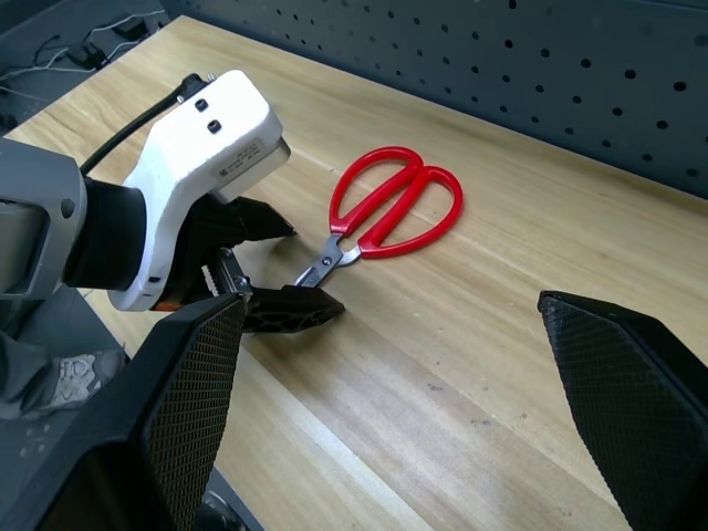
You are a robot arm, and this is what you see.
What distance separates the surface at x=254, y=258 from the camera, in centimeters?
Roughly 30.9 cm from the viewpoint.
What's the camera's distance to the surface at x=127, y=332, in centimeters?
Depth: 29.8 cm.
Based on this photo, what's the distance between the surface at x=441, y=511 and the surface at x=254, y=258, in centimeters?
Best guess: 19.5 cm.
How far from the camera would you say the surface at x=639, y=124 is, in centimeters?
It's 25.4 cm away.
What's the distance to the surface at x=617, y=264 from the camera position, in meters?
About 0.246 m from the camera.
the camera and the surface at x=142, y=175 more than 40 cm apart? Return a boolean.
false
